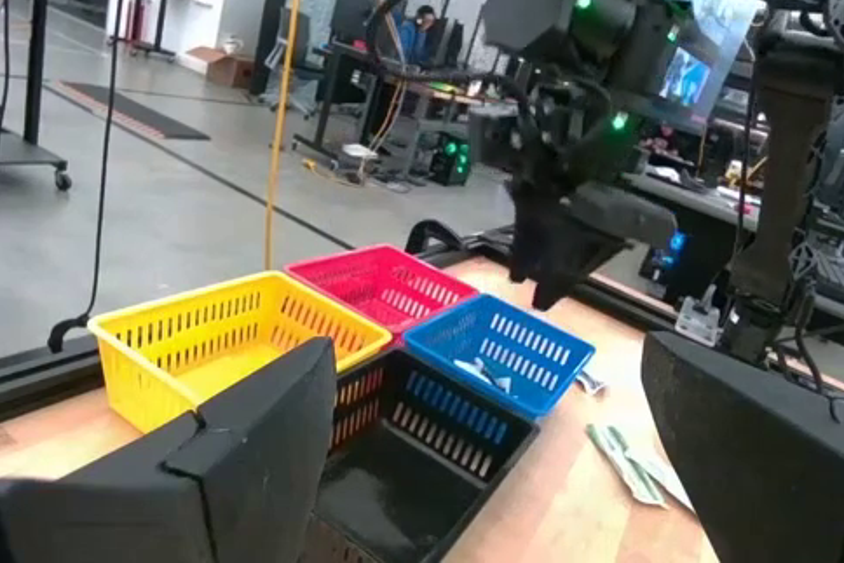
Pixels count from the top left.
Q1. A puck slides from the yellow bin at <190, 342> horizontally toward the left border of the image. Will it go over the image's central vertical line?
A1. No.

Q2. For the yellow bin at <190, 342> to come late in a sideways sweep across the picture, which side should the sweep start on, left or right?
A2. Right.

